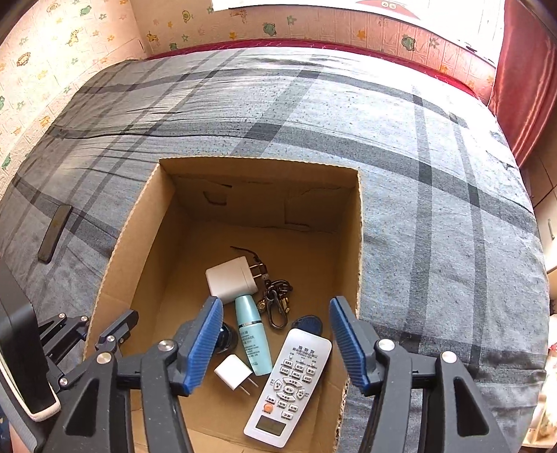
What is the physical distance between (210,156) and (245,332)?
0.590ft

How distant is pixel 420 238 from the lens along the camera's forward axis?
0.272m

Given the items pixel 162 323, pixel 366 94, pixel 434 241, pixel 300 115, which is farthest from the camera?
pixel 366 94

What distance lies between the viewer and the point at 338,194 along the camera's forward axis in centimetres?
22.5

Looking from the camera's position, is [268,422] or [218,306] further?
[268,422]

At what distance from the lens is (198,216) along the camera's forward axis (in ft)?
0.989

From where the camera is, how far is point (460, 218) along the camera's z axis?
0.283 m

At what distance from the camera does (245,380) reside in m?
0.200

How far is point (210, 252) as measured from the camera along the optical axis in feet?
0.928

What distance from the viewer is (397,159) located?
1.142ft

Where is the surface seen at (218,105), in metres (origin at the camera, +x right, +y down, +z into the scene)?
(-0.143, -0.294, 0.481)

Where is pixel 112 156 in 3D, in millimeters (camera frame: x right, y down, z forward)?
(-411, -183, 435)

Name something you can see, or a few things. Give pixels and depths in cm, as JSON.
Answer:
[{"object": "blue key fob", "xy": [307, 324], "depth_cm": 22.7}, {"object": "remote", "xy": [289, 384], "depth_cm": 18.2}]

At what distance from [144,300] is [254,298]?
12.9 cm

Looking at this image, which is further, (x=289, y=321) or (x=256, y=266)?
(x=256, y=266)

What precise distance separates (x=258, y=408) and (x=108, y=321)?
168mm

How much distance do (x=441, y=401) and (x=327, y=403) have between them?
0.145 meters

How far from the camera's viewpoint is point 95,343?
13.2 centimetres
